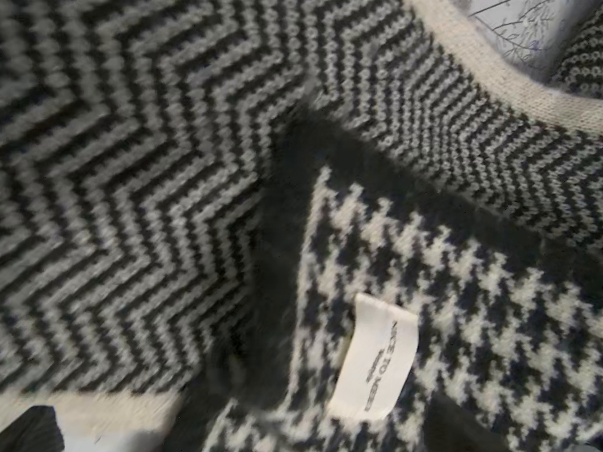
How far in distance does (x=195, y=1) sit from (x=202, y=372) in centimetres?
13.2

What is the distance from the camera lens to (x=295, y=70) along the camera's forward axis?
0.139m

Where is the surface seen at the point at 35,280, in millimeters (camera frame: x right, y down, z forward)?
(-83, 16, 108)

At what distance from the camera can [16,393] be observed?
0.383 feet

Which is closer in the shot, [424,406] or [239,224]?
[239,224]

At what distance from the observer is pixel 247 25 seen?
0.402 feet

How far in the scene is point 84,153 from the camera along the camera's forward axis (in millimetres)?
105

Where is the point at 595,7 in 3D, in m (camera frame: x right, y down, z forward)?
(0.162, -0.117, 0.242)

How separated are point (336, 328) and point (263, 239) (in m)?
0.046

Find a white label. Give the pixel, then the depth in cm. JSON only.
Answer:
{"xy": [372, 361], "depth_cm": 17.6}

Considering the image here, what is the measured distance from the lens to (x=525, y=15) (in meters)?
0.207

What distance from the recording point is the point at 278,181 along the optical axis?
146 mm

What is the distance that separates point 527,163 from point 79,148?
233 mm

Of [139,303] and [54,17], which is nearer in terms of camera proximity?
[54,17]

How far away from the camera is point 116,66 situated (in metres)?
0.102

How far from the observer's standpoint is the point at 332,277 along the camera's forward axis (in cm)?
16.0

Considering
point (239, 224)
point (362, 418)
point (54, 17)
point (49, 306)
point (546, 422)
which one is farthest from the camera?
point (546, 422)

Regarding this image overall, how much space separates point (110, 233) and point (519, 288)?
19.2 centimetres
